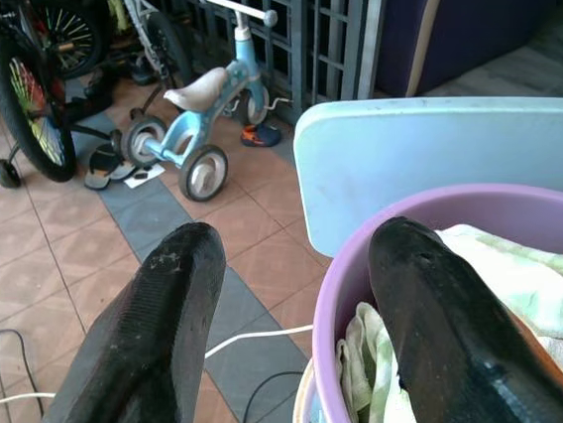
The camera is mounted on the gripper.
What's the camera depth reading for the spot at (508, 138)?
37.6 cm.
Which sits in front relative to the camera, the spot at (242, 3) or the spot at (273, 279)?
The spot at (273, 279).
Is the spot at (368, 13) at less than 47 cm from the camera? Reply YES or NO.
NO.
